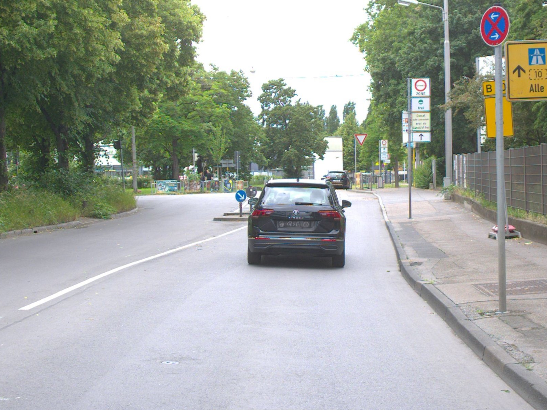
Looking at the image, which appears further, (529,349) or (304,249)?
(304,249)

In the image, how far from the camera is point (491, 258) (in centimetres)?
2079

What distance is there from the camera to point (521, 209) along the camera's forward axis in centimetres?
2979

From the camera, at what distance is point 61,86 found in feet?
124

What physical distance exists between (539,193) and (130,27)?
17.5m

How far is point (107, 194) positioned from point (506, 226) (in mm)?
19690

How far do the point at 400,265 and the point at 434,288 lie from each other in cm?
659

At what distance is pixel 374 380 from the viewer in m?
9.17

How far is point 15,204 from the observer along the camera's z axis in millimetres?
32325

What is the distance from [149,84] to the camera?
167ft

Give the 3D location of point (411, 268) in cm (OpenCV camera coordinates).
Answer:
(255, 117, 2173)

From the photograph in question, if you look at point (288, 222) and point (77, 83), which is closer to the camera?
point (288, 222)

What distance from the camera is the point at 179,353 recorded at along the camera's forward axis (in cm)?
1043

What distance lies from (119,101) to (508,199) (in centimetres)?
2132

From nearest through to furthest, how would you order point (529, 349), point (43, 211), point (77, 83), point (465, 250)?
point (529, 349) → point (465, 250) → point (43, 211) → point (77, 83)

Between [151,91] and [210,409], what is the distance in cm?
4813

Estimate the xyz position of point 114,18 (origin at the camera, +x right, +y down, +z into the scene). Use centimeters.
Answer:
(-485, -566, 3564)

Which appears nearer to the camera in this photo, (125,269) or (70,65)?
(125,269)

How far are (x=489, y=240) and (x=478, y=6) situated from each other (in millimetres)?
38094

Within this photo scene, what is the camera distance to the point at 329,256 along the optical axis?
2069 centimetres

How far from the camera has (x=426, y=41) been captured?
209 feet

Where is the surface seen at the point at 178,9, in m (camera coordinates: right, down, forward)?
(-3.71, -7.58, 45.53)

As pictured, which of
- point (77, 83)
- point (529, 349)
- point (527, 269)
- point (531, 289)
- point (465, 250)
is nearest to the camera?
point (529, 349)
